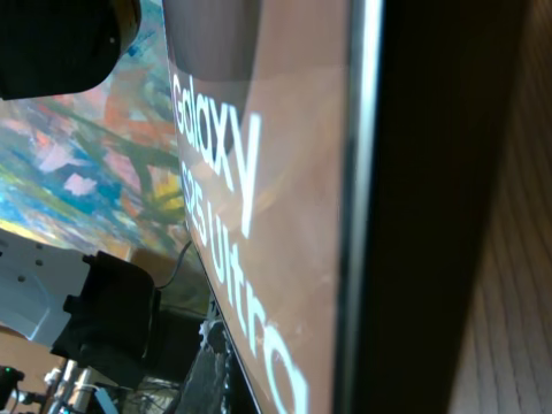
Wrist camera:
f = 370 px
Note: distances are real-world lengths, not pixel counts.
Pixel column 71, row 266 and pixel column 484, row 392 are 279 millimeters apart.
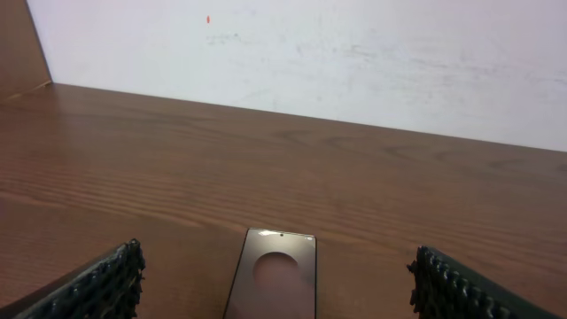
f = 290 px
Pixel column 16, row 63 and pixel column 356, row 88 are 645 millimeters apart.
